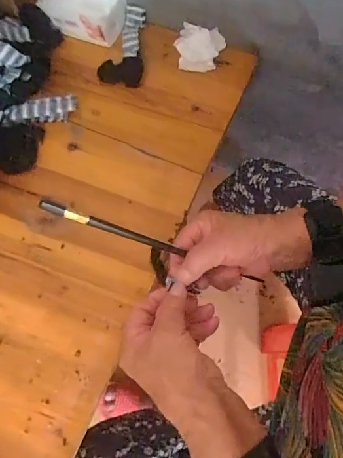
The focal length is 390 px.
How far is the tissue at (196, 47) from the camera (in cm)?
70.2
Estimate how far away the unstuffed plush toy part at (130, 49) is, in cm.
71.0
